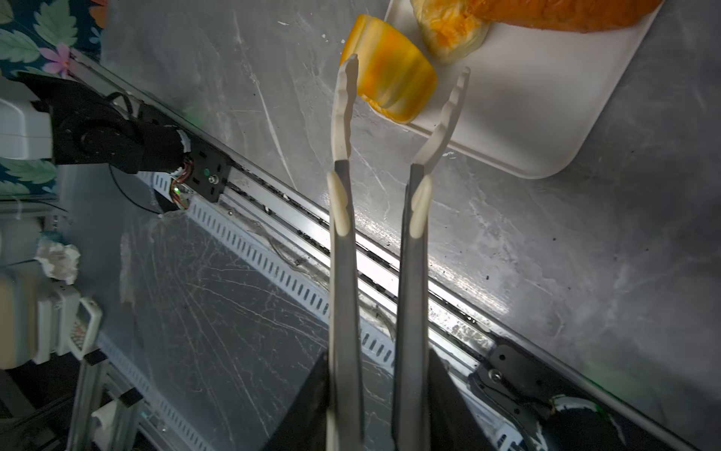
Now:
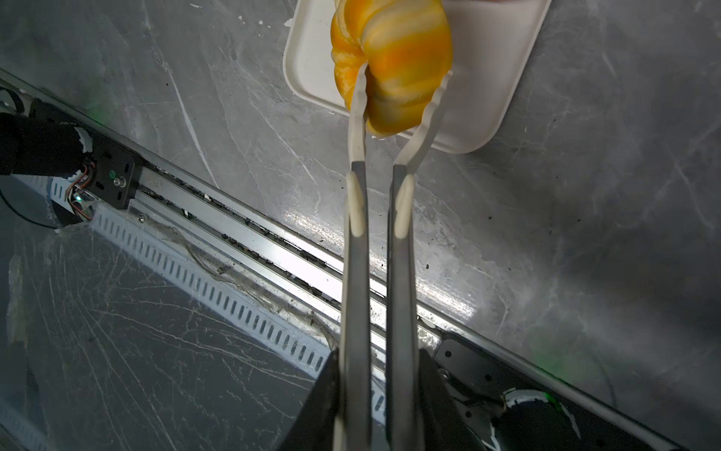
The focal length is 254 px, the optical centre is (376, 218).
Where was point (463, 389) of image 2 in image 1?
[513, 389]
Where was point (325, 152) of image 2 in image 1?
[397, 165]
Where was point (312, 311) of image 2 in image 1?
[377, 305]
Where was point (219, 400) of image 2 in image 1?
[290, 369]
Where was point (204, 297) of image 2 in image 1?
[282, 283]
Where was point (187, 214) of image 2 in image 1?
[268, 210]
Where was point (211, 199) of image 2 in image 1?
[289, 198]
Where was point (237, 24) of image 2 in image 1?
[321, 41]
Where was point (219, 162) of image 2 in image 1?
[298, 167]
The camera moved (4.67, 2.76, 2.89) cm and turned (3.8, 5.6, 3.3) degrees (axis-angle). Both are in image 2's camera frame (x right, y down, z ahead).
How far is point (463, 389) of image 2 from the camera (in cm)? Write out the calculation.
In image 1: (513, 389)
Lens distortion: small, but non-square pixels can throw off triangulation
Depth by eye ≈ 24.0 cm
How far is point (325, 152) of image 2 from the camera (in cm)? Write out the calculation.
In image 1: (397, 165)
Lens distortion: small
Without the rotation = (397, 165) rotated by (-3.8, -5.6, -3.3) degrees = (369, 182)
Parallax in x = 369 - 325 = 44 px
Pixels from centre = 369 - 376 = -7 px
Depth = (focal length * move right - pixels from centre * move ahead) / parallax = (254 * 4.67 - (-7) * 2.89) / 44 = (1186.18 - (-20.23)) / 44 = 1206.41 / 44 = 27.4 cm
